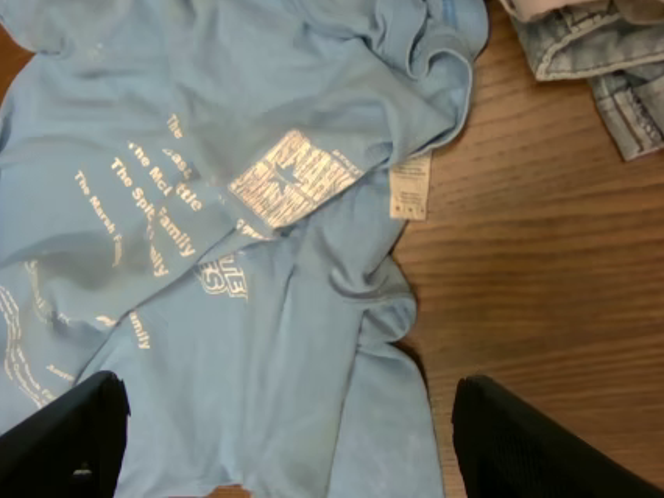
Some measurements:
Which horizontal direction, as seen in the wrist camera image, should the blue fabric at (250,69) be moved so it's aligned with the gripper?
right
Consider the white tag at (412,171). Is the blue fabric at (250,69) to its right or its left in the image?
left
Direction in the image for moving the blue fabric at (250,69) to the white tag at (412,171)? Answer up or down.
down
